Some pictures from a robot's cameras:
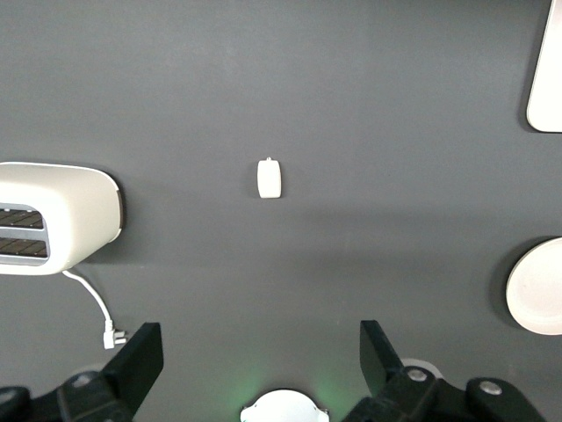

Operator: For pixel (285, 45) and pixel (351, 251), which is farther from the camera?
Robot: pixel (351, 251)
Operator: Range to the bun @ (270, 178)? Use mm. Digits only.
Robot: 565
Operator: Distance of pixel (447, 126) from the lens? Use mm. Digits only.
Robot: 556
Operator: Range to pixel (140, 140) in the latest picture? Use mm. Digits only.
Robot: 575
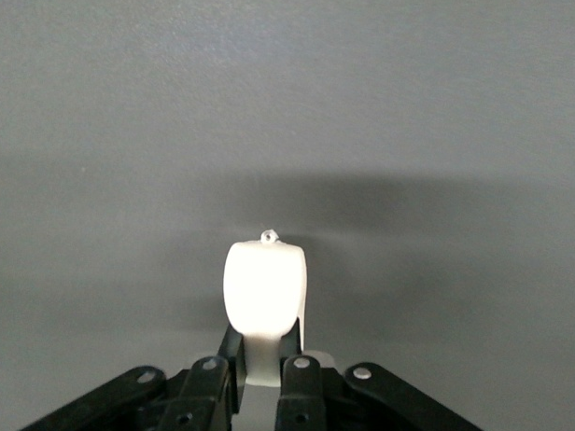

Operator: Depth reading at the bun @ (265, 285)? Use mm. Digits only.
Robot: 137
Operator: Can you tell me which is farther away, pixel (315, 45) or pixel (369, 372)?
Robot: pixel (315, 45)
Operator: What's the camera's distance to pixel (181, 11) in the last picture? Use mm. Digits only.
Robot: 176
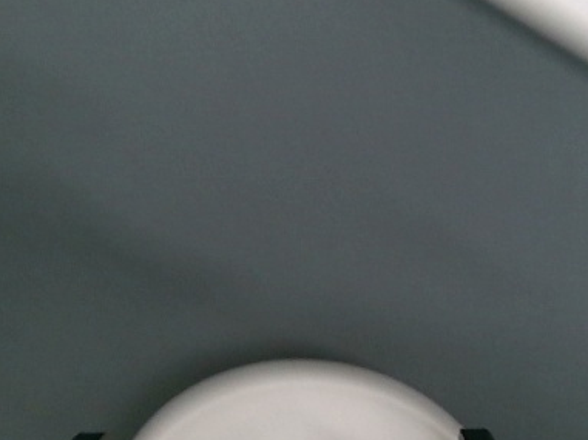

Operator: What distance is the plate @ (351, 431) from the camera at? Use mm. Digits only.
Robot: 305
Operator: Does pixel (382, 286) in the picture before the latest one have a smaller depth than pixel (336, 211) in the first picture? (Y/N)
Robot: Y
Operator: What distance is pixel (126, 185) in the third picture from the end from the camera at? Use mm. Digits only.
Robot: 597
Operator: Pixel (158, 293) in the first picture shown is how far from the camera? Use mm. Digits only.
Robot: 656
